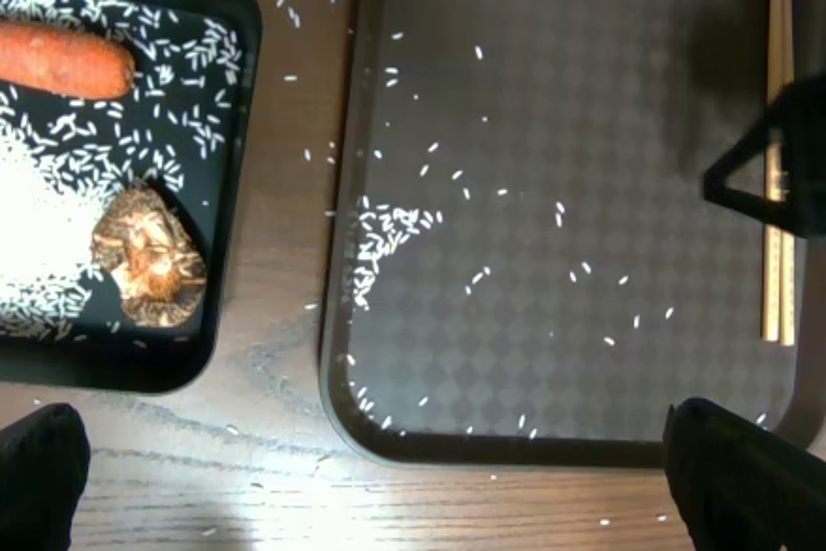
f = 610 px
Before grasping the carrot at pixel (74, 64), does the gripper need to go left?

Yes

Approach-axis distance from fingertips to the carrot, please. [meters]

0.194 metres

In the eye-in-hand camera, how far vertically is the carrot from the gripper's approach line? [meters]

0.016 metres up

